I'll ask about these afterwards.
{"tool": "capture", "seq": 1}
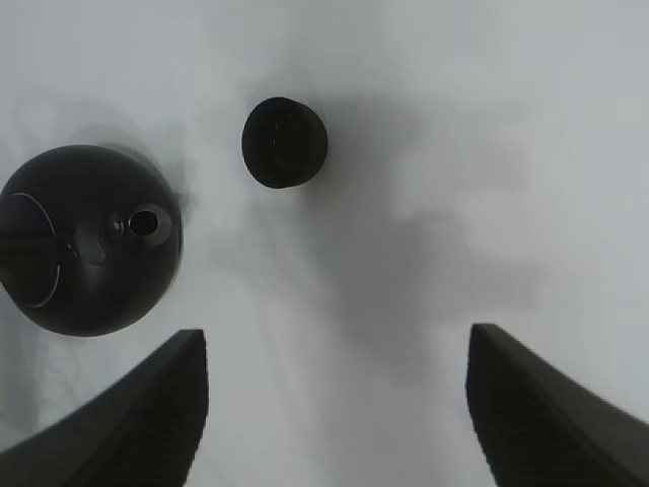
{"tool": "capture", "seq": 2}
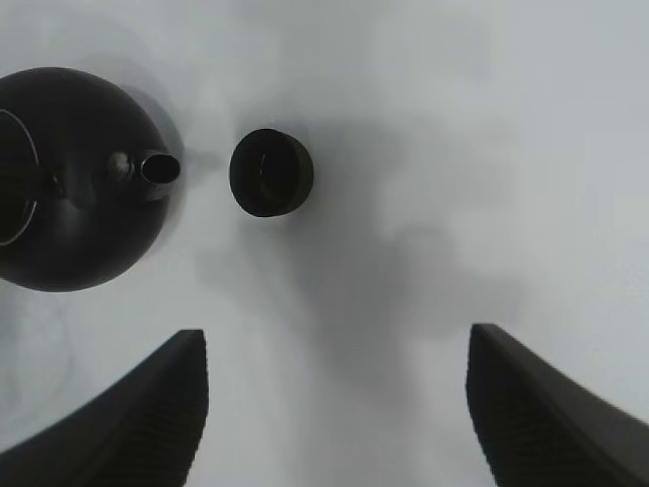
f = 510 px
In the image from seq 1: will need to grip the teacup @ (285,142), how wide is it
4.9 cm

